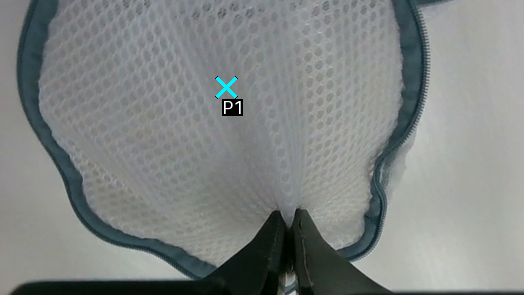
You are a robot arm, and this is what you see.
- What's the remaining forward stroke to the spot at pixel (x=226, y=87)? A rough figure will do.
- 35 mm
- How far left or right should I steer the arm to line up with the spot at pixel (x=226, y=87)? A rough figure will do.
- 25 mm to the left
